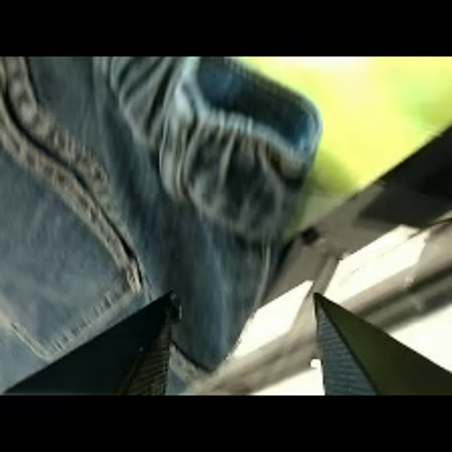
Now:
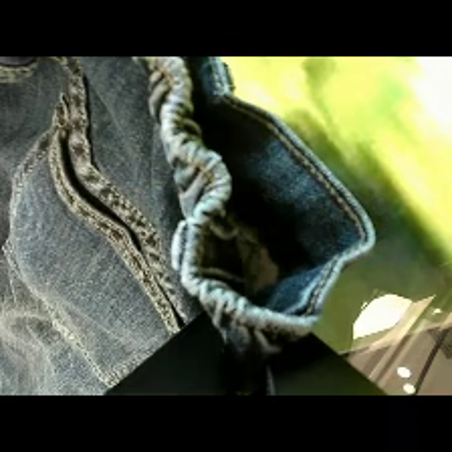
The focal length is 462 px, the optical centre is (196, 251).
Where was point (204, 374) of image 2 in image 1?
on the gripper
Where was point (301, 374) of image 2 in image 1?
on the gripper
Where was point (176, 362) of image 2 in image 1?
on the gripper
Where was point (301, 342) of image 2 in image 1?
on the gripper
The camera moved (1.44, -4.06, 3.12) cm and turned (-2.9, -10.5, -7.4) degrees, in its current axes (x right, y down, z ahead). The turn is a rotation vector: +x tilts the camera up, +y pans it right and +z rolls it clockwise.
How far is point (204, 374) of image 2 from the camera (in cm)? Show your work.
Match in image 1: it moves with the camera, so can't triangulate
Depth ≈ 10.6 cm
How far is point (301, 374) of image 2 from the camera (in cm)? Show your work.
Match in image 1: it moves with the camera, so can't triangulate
Depth ≈ 10.4 cm
